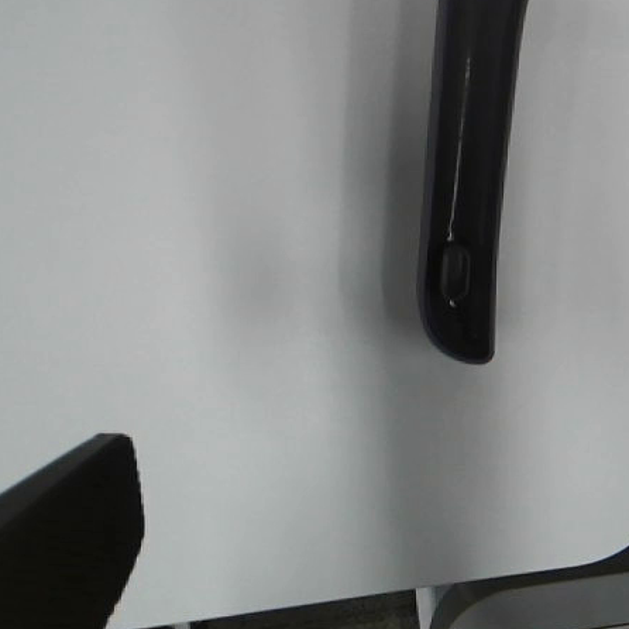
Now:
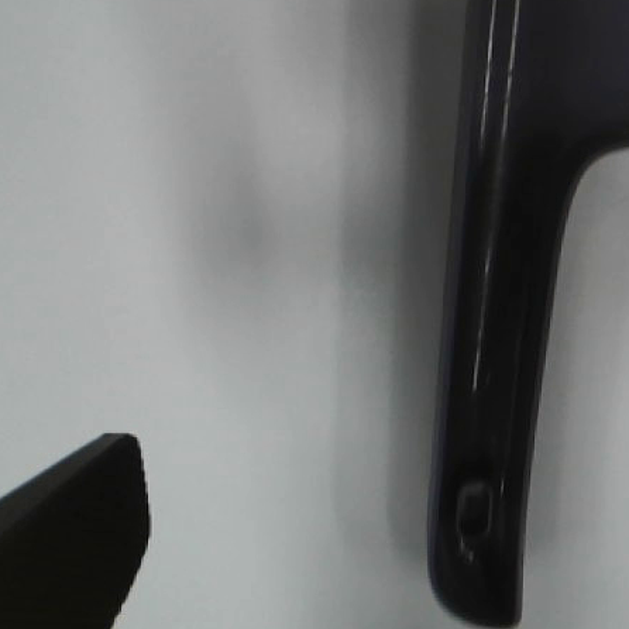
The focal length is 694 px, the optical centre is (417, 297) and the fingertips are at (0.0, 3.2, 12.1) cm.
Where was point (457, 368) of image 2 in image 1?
[441, 161]
